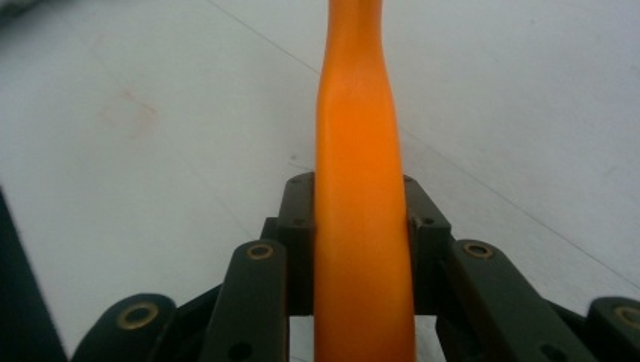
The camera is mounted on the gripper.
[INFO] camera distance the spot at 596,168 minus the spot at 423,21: -5.2 centimeters
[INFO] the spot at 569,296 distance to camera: 12.4 centimeters
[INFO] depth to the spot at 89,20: 28.0 centimeters
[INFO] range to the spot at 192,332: 6.3 centimeters
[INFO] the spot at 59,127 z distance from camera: 23.6 centimeters
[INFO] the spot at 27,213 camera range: 21.1 centimeters
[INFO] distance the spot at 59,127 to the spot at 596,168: 32.3 centimeters
